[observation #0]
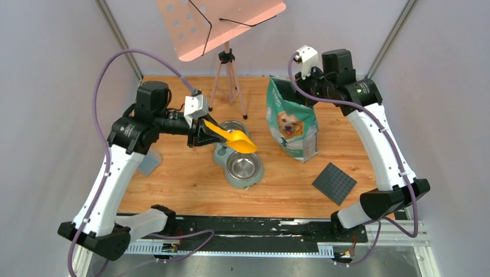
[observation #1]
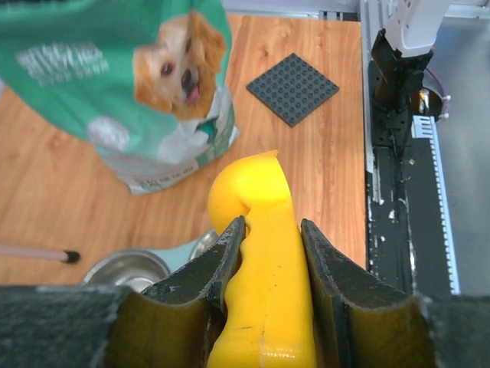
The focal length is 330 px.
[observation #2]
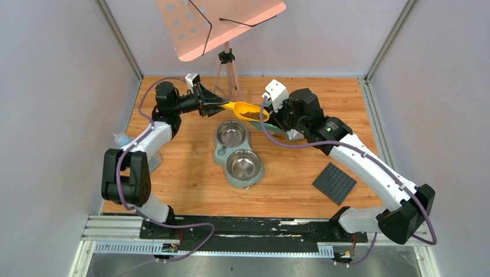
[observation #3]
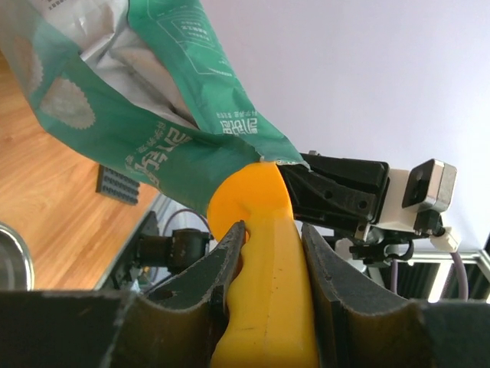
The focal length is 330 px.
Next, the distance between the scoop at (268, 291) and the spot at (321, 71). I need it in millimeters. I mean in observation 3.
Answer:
~767 millimetres
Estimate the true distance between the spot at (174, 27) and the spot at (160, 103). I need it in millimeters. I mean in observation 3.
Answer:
~63 millimetres
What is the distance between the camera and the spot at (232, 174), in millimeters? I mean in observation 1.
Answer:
~182 millimetres
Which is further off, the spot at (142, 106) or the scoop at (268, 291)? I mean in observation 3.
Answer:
the spot at (142, 106)
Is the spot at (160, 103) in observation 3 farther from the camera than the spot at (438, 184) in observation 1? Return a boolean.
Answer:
false
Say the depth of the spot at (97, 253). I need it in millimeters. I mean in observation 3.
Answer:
~546 millimetres
